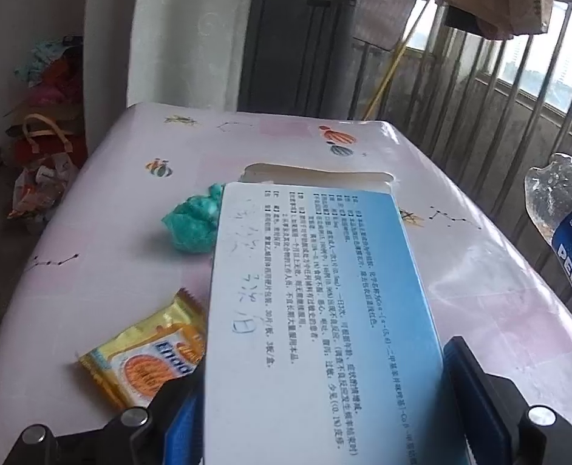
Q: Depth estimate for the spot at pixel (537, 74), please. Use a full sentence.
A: The z-distance from the camera to the spot at pixel (537, 74) is 38.5 in.
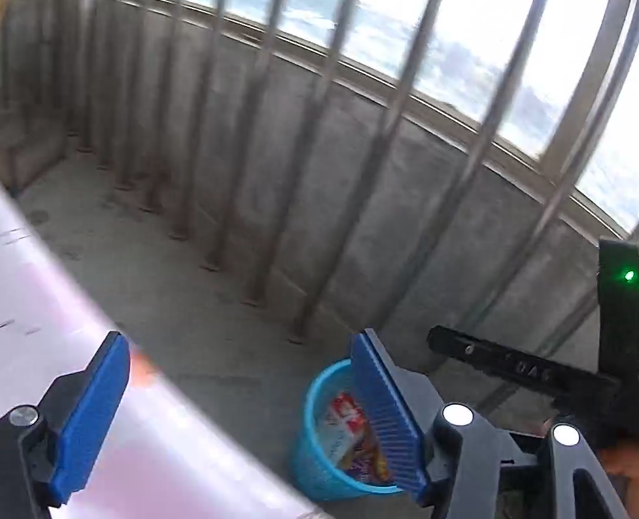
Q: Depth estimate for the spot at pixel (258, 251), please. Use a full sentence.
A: The z-distance from the camera to the spot at pixel (258, 251) is 39.3 in.
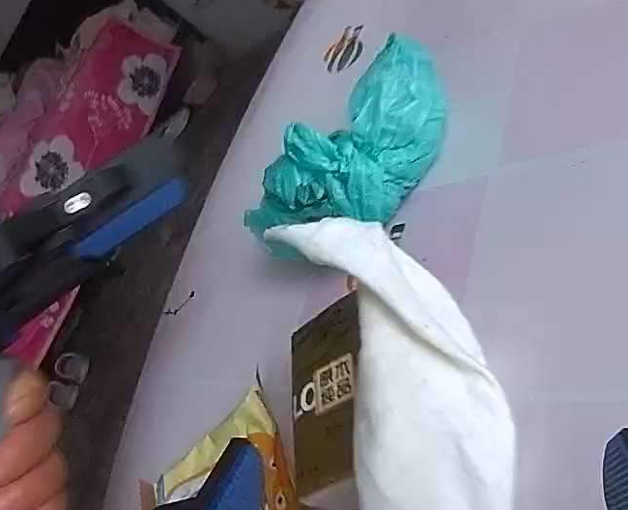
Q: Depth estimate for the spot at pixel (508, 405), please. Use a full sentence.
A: The z-distance from the camera to the spot at pixel (508, 405) is 7.5 in.
